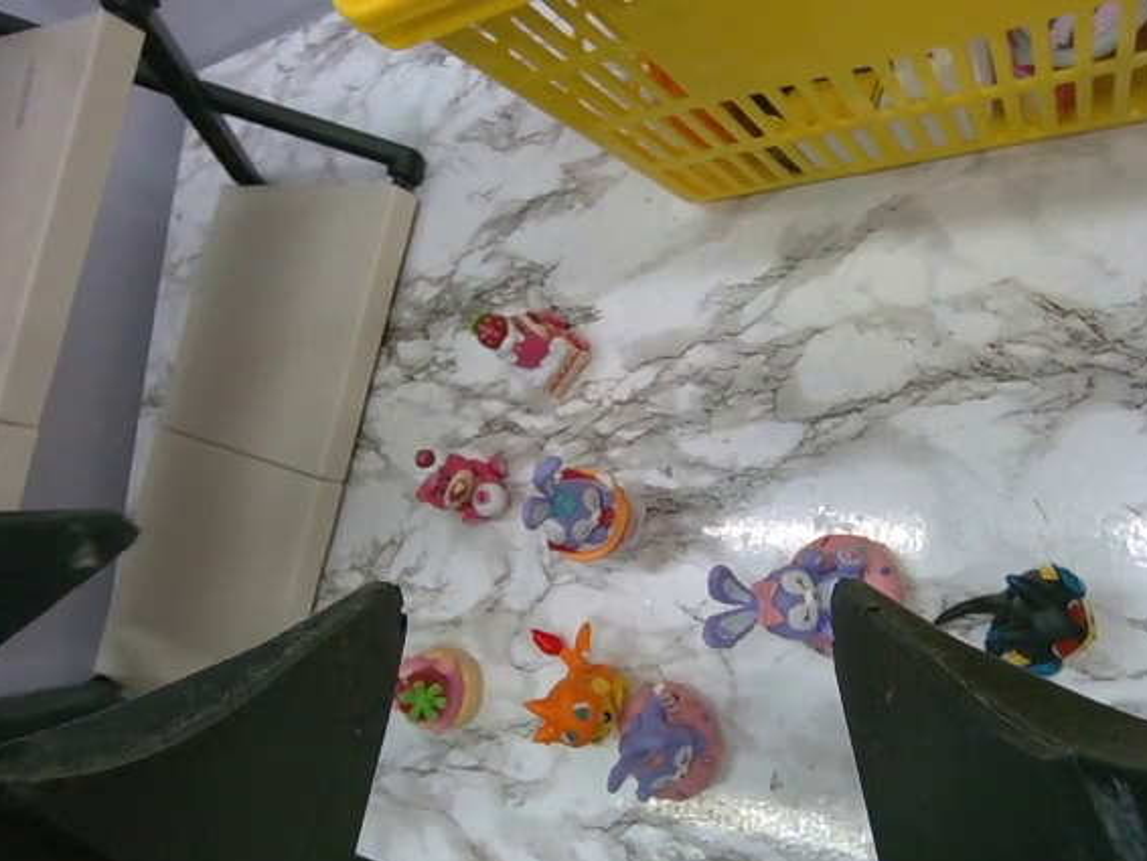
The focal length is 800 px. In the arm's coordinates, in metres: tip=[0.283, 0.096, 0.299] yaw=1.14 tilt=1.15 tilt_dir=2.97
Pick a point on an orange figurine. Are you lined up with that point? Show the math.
Orange figurine: pixel (580, 710)
Going straight down, the gripper lands at: (927, 632)
Gap right in the picture ~ -0.169 m
Gap up in the picture ~ -0.036 m
Picture right, in the arm's axes = (cos(yaw), sin(yaw)) = (cos(1.14), sin(1.14)) = (0.418, 0.909)
Picture up, in the arm's axes = (-sin(yaw), cos(yaw)) = (-0.909, 0.418)
Move = gap right * picture right + gap up * picture up = -0.169 * (0.418, 0.909) + (-0.036) * (-0.909, 0.418) = (-0.038, -0.169) m
New position = tip + move = (0.283, 0.096) + (-0.038, -0.169) = (0.245, -0.073) m
Length of the move = sqrt((-0.038)**2 + (-0.169)**2) = 0.173 m
Lined up (within 0.02 m)? 0.173 >= 0.02, so no
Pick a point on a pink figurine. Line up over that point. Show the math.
Pink figurine: pixel (540, 343)
Going straight down, the gripper lands at: (927, 632)
Gap right in the picture ~ -0.204 m
Gap up in the picture ~ 0.180 m
Picture right, in the arm's axes = (cos(yaw), sin(yaw)) = (cos(1.14), sin(1.14)) = (0.418, 0.909)
Picture up, in the arm's axes = (-sin(yaw), cos(yaw)) = (-0.909, 0.418)
Move = gap right * picture right + gap up * picture up = -0.204 * (0.418, 0.909) + 0.180 * (-0.909, 0.418) = (-0.249, -0.110) m
New position = tip + move = (0.283, 0.096) + (-0.249, -0.110) = (0.034, -0.014) m
Length of the move = sqrt((-0.249)**2 + (-0.110)**2) = 0.272 m
Lined up before moving (within 0.02 m)? 0.272 >= 0.02, so no
